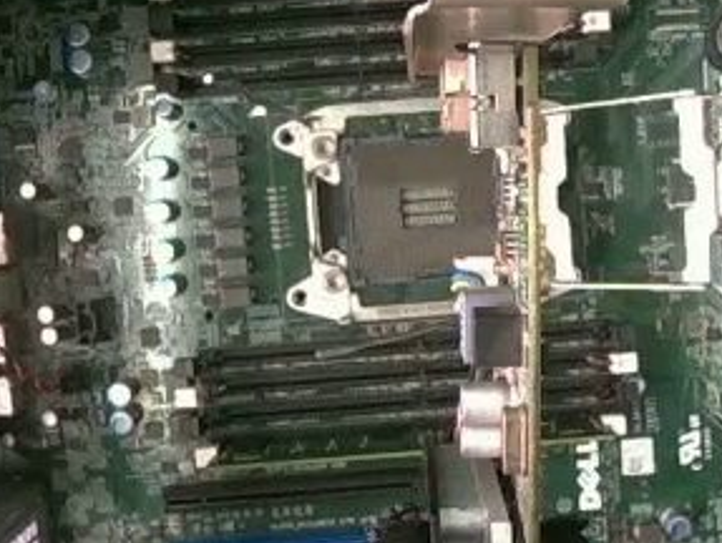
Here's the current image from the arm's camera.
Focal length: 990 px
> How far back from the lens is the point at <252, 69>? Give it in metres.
0.342
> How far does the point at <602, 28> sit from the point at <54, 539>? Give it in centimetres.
26.2
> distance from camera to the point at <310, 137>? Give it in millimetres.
341
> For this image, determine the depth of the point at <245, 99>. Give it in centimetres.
34.4
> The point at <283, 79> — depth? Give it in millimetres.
343
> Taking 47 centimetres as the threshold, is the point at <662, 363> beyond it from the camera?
no
